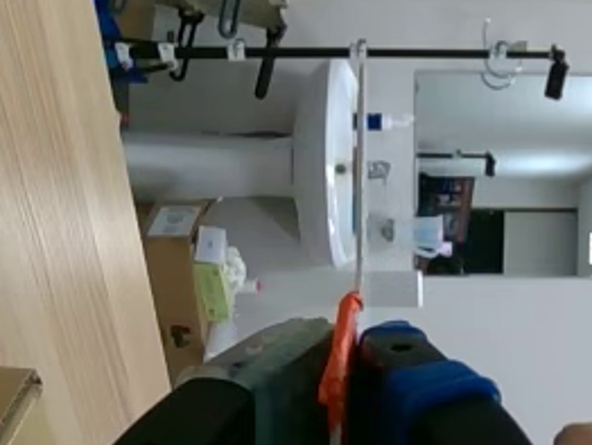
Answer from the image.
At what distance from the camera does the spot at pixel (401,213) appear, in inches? 98.3 in
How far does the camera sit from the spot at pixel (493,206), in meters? 2.656 m
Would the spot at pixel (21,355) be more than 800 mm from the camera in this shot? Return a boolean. False
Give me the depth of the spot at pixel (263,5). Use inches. 87.5 in
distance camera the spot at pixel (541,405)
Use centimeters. 245.5 cm
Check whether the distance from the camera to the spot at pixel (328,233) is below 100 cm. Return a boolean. False
